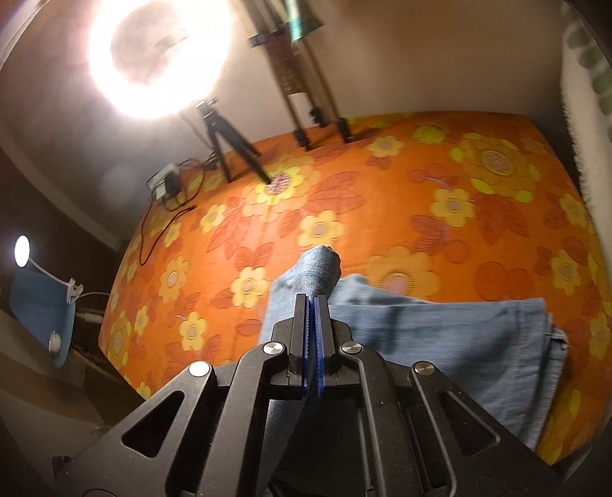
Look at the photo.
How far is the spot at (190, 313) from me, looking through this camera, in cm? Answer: about 35.5 centimeters
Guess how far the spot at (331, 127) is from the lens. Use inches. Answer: about 18.8 inches
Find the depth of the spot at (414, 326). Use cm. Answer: about 19.4 centimeters
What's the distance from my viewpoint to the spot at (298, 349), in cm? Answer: about 7.9 centimeters
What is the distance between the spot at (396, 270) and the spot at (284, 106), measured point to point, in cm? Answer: about 42.1 centimeters
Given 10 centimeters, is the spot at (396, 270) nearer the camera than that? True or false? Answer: false
